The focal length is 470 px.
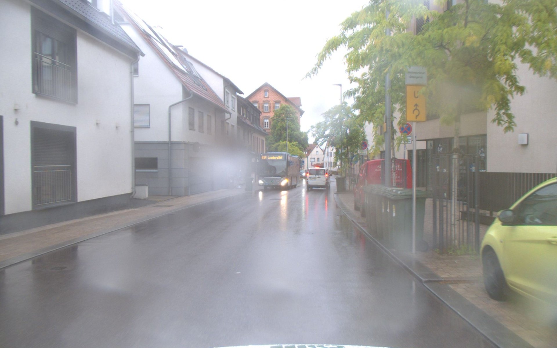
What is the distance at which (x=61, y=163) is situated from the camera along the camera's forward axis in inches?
544

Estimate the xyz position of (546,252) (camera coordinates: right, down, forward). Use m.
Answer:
(2.55, 0.75, 4.53)

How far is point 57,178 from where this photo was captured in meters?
13.4

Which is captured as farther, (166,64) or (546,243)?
(166,64)

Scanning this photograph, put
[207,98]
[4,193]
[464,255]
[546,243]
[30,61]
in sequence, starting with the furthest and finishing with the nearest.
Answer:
1. [207,98]
2. [30,61]
3. [4,193]
4. [464,255]
5. [546,243]

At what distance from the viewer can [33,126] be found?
39.6 feet

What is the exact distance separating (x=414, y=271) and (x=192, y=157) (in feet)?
73.8

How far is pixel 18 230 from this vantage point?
11414mm

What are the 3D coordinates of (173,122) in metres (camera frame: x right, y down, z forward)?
(-6.19, -2.63, 26.35)

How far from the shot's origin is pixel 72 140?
14.2 meters

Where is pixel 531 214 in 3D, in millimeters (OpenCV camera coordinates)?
(2661, 444, 5015)

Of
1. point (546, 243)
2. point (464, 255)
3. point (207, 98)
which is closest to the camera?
point (546, 243)

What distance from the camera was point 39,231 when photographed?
465 inches

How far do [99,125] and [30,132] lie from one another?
3.91 meters

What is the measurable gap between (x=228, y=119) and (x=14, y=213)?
90.4 feet

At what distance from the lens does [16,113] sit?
37.1ft

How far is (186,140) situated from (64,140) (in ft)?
42.1

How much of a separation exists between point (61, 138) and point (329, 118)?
23.6 meters

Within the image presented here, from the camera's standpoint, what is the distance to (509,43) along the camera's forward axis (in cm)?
862

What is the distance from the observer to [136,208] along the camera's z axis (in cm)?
1976

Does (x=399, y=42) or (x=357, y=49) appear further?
(x=357, y=49)

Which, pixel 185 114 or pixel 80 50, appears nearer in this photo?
pixel 80 50

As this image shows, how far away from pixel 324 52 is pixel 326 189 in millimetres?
31185
